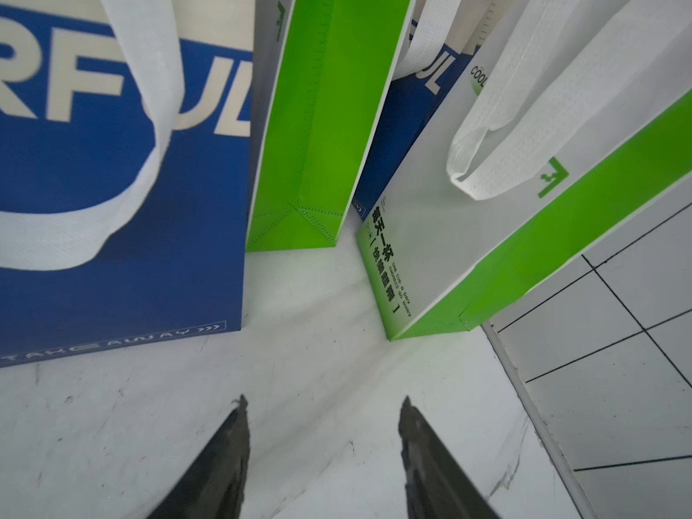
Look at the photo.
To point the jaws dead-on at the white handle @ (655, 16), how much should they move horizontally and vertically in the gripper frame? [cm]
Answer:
right by 12.4 centimetres, up by 11.4 centimetres
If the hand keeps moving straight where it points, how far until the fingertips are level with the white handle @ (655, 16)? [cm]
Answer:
~7.6 centimetres
